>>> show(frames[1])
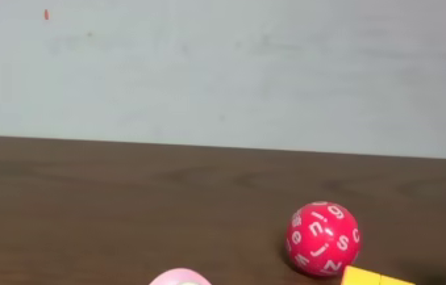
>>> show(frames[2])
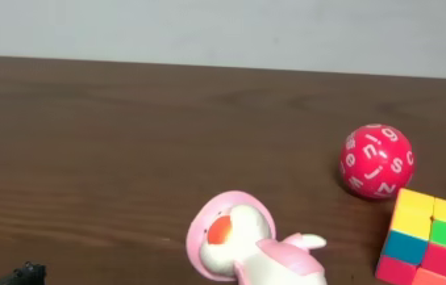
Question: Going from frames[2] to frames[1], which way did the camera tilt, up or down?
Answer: Up

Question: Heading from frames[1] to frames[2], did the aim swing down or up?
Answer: Down

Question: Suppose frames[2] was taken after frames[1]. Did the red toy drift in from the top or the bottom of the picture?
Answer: The bottom

